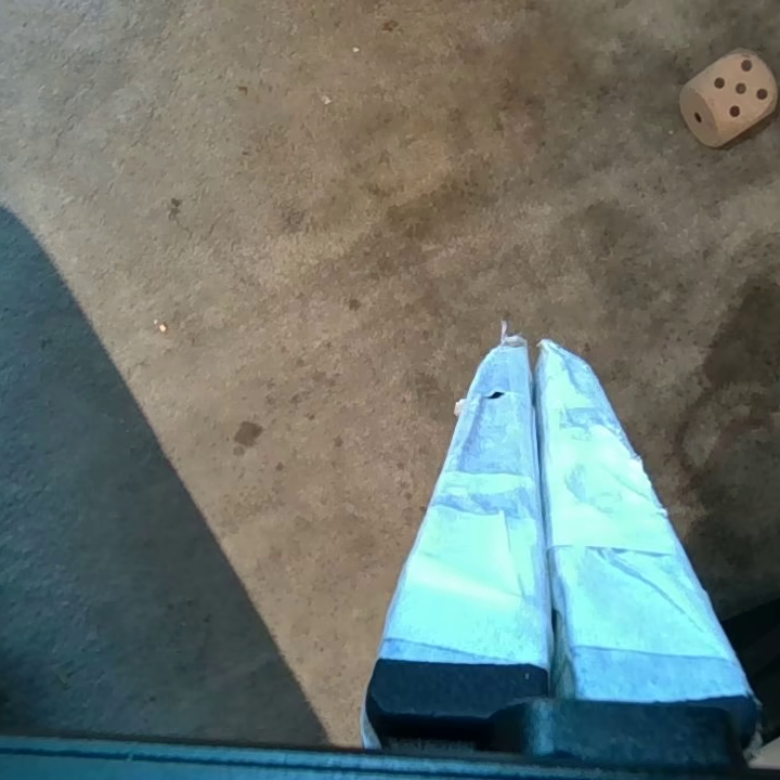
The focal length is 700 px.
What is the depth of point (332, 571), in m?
0.60
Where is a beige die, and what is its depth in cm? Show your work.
Location: (729, 95)
Endpoints: (708, 66), (749, 128)
Span in pixels = √((749 - 708)² + (128 - 66)²) = 74 px
Actual span ≈ 5.2 cm
Distance = focal length · actual span / span in pixels = 700 · 5.2 / 74 = 49.2 cm
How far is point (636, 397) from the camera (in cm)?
56.8
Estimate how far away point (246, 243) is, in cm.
56.1
